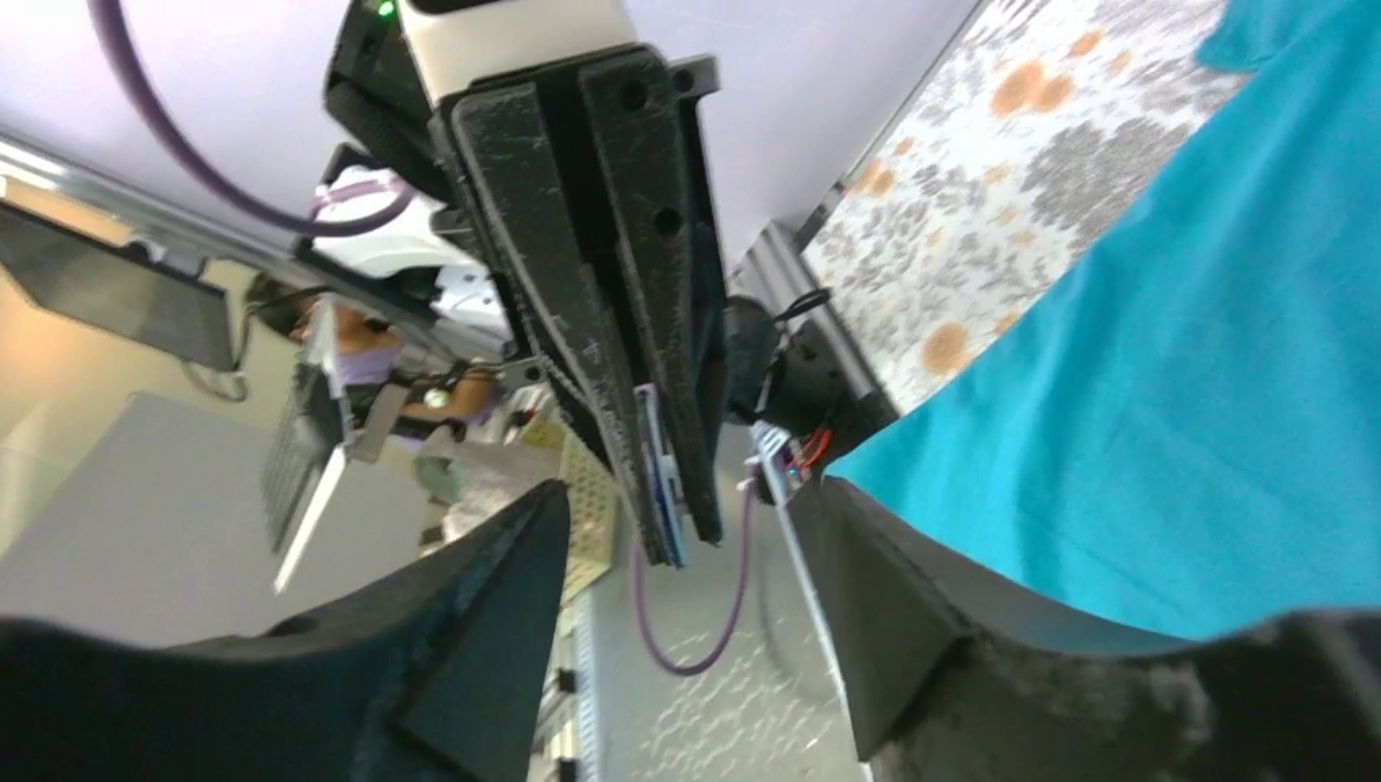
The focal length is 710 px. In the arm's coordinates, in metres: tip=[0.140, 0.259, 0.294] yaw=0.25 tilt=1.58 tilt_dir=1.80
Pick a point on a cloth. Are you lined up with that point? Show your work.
Cloth: at (1139, 463)
Going straight down, the gripper lands at: (1315, 716)
Error right in the image ≈ -0.015 m
Error up in the image ≈ 0.127 m
Image right, in the arm's axes = (cos(yaw), sin(yaw)) = (cos(0.25), sin(0.25)) = (0.969, 0.247)
Image up, in the arm's axes = (-sin(yaw), cos(yaw)) = (-0.247, 0.969)
Move = error right × image right + error up × image up = -0.015 × (0.969, 0.247) + 0.127 × (-0.247, 0.969) = (-0.046, 0.119) m
Target = tip + move = (0.140, 0.259) + (-0.046, 0.119) = (0.094, 0.378) m
Distance to move = √((-0.046)² + 0.119²) = 0.128 m
Lined up (within 0.02 m)? 0.128 ≥ 0.02, so no
